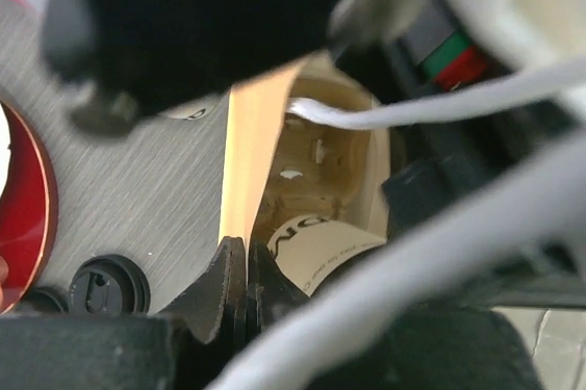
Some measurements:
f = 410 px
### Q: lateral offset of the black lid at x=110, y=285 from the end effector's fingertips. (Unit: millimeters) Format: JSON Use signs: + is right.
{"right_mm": -141}

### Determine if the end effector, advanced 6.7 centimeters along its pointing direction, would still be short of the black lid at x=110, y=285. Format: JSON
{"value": true}

